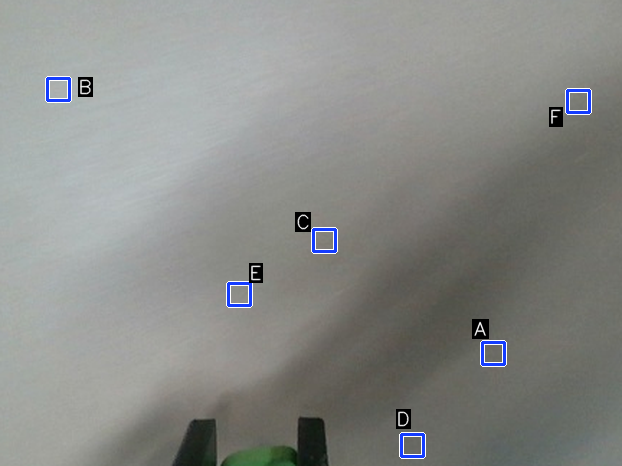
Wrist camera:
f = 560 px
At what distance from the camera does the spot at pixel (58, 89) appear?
0.164 metres

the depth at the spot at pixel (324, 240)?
0.176 metres

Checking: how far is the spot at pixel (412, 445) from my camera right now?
0.184 metres

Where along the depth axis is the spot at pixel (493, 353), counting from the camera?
0.184 metres

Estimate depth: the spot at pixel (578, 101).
0.179 metres

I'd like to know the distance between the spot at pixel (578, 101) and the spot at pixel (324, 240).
0.092 metres

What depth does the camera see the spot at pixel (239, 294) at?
0.175 metres

